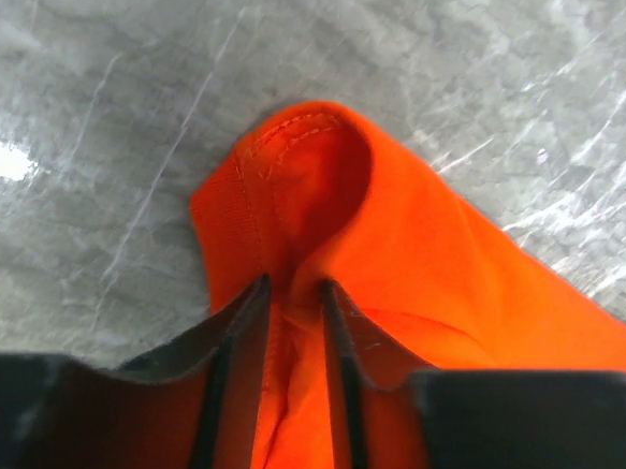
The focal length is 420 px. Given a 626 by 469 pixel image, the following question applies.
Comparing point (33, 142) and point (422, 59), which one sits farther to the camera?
point (422, 59)

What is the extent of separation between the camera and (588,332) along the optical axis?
25.8 centimetres

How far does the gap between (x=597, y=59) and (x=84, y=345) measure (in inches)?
8.89

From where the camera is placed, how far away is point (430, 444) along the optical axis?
0.098 ft

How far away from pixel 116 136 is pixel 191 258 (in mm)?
44

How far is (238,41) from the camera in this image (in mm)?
116

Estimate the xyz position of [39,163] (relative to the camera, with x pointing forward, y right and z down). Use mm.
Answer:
(109, -72, -19)

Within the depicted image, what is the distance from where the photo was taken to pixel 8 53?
0.097 metres

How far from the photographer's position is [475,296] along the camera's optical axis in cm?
19.3

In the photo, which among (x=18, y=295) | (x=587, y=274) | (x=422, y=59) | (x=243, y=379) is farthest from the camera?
(x=587, y=274)

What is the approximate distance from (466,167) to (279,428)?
5.27 inches

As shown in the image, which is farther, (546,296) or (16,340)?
(546,296)

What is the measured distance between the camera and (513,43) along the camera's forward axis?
0.505 ft

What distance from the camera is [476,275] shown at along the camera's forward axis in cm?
18.8

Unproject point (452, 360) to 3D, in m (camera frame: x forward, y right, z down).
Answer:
(0.194, 0.065, 0.058)

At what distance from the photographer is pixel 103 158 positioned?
4.51 inches

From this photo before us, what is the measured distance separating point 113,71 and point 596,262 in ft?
0.860

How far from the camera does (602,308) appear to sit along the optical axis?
0.888ft

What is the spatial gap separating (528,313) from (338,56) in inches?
6.76

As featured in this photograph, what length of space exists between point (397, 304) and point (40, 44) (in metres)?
0.146

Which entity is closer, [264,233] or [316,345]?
[264,233]

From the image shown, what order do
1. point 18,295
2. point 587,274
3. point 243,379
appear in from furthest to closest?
point 587,274, point 18,295, point 243,379

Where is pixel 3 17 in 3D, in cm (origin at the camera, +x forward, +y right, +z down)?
(9.4, -7.0, -4.9)
